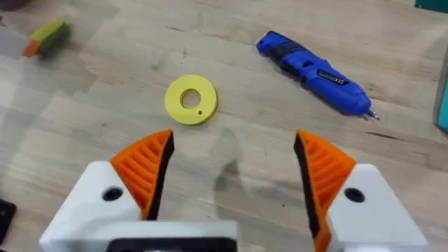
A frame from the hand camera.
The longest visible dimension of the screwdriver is 23.4 centimetres.
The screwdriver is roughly 5.0 centimetres across.
